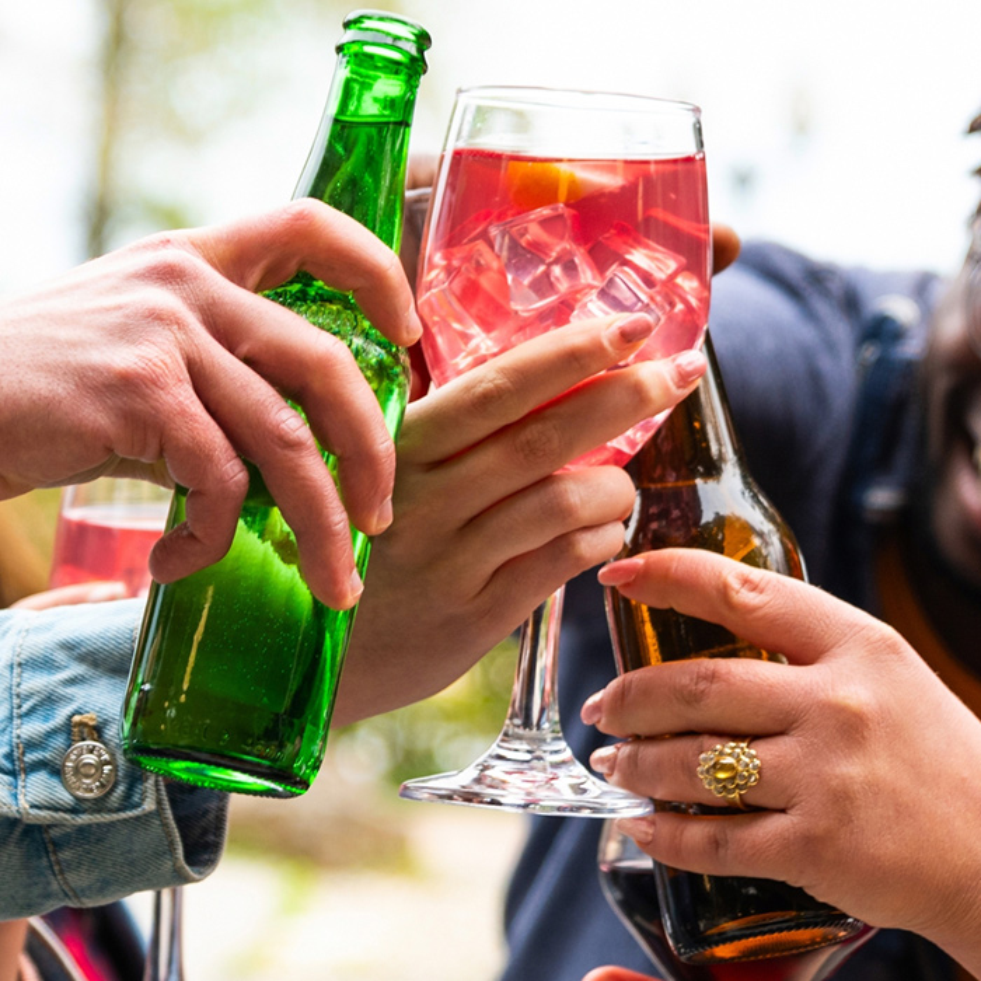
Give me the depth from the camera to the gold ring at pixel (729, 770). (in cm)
about 52.6 centimetres
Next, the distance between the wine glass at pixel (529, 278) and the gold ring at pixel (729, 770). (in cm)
about 15.2 centimetres
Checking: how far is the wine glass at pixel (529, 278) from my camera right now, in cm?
about 49.7 centimetres
